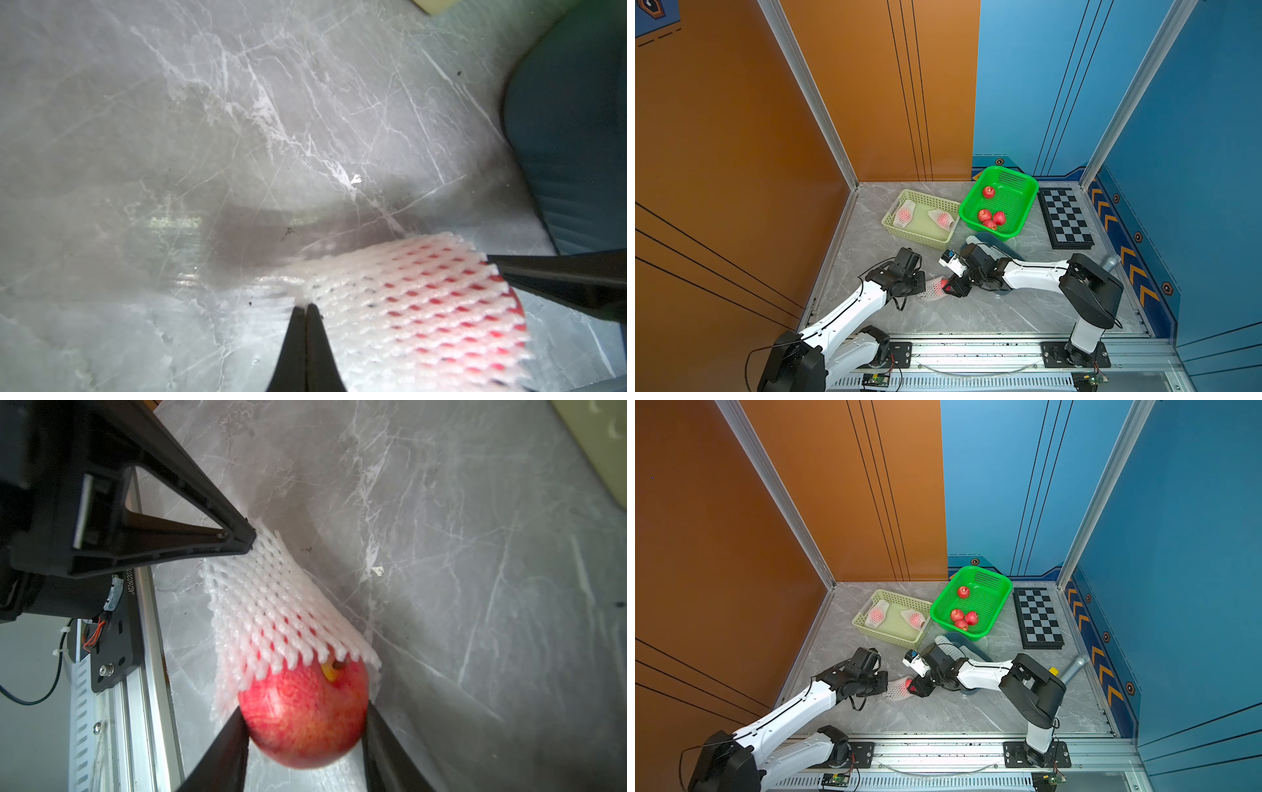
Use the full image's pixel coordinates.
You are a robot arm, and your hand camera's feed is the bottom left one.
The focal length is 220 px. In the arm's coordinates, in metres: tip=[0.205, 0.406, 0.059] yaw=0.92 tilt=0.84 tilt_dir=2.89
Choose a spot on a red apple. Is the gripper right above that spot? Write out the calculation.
Red apple: pixel (304, 723)
Where the gripper would land: (308, 717)
Offset right in the picture ≈ 0.006 m
Offset up in the picture ≈ 0.001 m
Picture right, in the arm's axes = (cos(yaw), sin(yaw)) = (cos(0.92), sin(0.92)) = (0.606, 0.796)
Picture up, in the arm's axes = (-sin(yaw), cos(yaw)) = (-0.796, 0.606)
Move = offset right × picture right + offset up × picture up = 0.006 × (0.606, 0.796) + 0.001 × (-0.796, 0.606) = (0.003, 0.005) m
Target = tip + move = (0.205, 0.406) + (0.003, 0.005) = (0.208, 0.411) m
Distance to move = √(0.003² + 0.005²) = 0.006 m
Lined up (within 0.02 m)? 0.006 < 0.02, so yes
